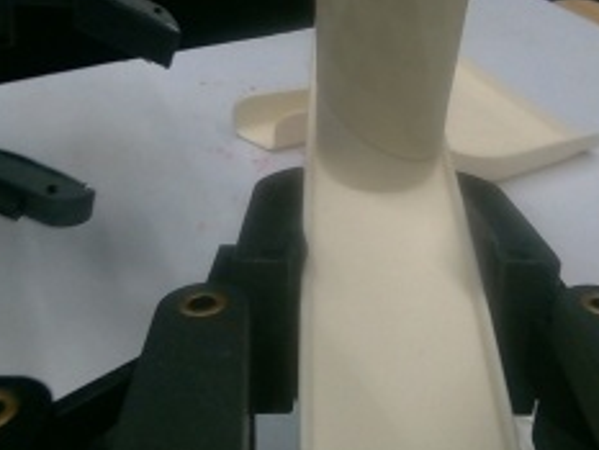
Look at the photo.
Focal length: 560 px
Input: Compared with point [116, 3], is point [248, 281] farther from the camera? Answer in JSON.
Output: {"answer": false}
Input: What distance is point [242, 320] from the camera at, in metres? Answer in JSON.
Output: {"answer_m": 0.070}
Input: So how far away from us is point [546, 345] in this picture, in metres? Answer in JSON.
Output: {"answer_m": 0.076}
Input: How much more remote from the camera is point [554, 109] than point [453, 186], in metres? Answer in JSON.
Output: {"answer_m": 0.251}
